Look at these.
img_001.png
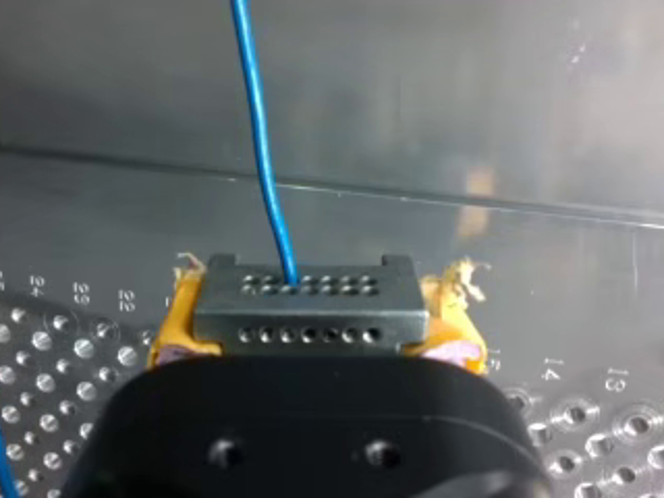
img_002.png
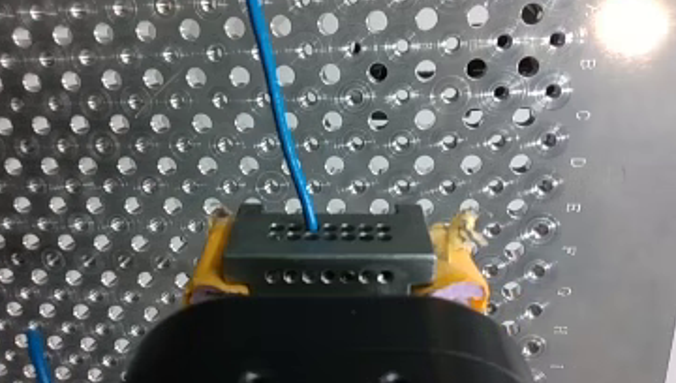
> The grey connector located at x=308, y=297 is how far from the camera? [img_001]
115 millimeters
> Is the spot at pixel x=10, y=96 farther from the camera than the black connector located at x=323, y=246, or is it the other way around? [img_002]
The spot at pixel x=10, y=96
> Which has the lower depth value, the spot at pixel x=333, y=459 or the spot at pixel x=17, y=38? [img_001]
The spot at pixel x=333, y=459
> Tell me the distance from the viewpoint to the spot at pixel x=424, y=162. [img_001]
203 millimeters
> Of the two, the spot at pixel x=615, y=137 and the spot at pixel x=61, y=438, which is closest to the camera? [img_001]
The spot at pixel x=615, y=137
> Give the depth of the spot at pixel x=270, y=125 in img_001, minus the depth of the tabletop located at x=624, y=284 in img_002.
-44 millimeters
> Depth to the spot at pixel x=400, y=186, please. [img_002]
256 millimeters
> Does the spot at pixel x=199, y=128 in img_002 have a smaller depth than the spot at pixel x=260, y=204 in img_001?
No
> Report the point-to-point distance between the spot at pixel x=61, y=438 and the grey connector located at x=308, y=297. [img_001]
209 millimeters
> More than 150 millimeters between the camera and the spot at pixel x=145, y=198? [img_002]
Yes
